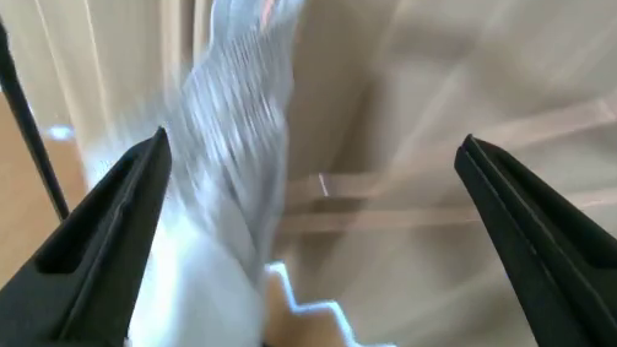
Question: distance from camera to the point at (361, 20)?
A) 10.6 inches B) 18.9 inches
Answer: B) 18.9 inches

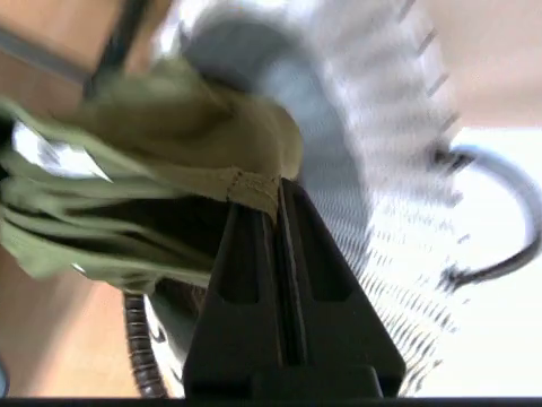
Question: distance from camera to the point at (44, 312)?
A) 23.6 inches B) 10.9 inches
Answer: A) 23.6 inches

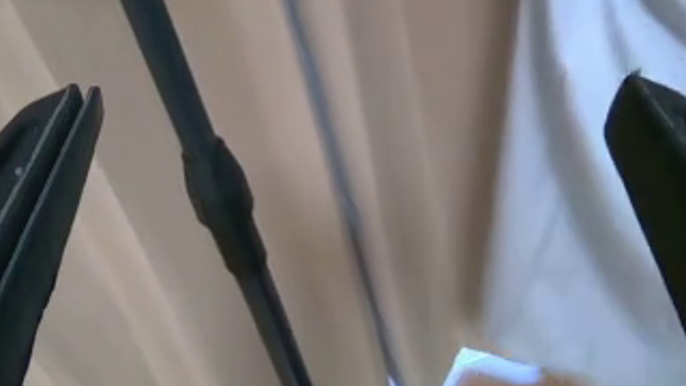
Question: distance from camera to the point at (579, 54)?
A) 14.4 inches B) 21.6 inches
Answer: B) 21.6 inches

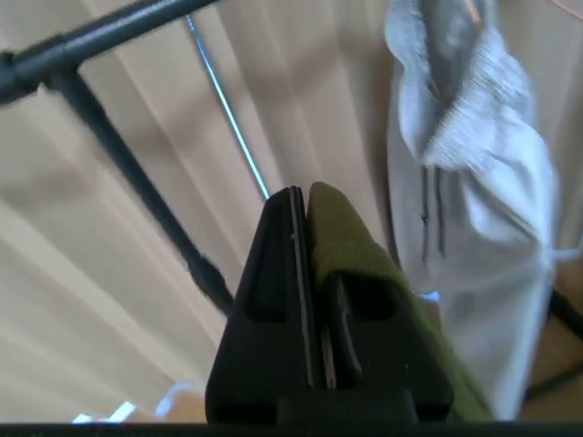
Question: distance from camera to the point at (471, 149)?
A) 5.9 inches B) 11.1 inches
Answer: B) 11.1 inches

